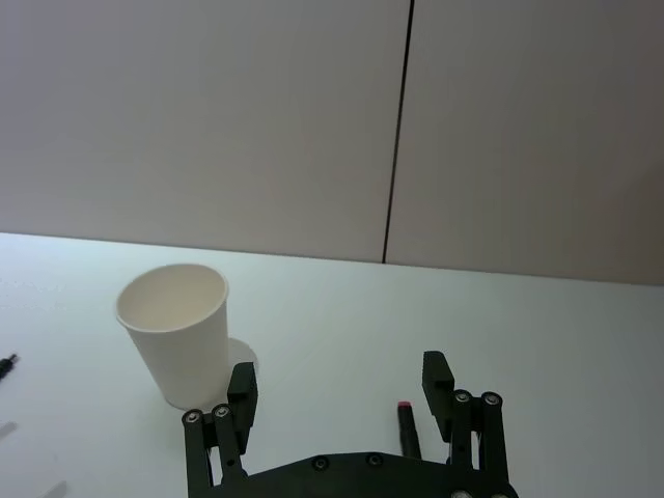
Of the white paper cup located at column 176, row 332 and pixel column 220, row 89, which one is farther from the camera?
pixel column 220, row 89
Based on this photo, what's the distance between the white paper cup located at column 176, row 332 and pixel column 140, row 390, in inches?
roughly 6.0 inches
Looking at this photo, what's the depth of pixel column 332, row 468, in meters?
roughly 0.113 meters
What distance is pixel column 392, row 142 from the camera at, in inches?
roughly 18.3 inches
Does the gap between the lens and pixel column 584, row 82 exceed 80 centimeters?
nope
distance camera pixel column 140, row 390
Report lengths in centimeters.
roughly 40.9 centimeters
